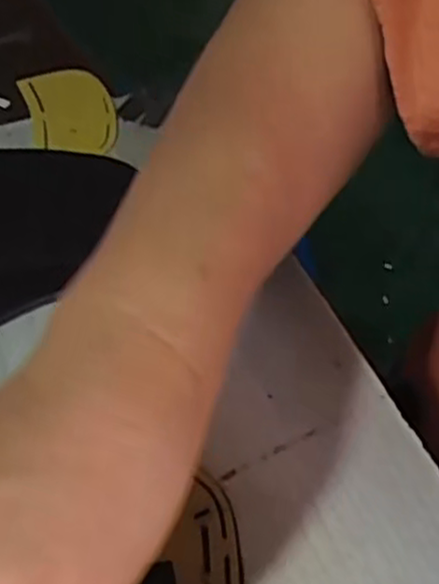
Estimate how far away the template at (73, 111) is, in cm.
37.5
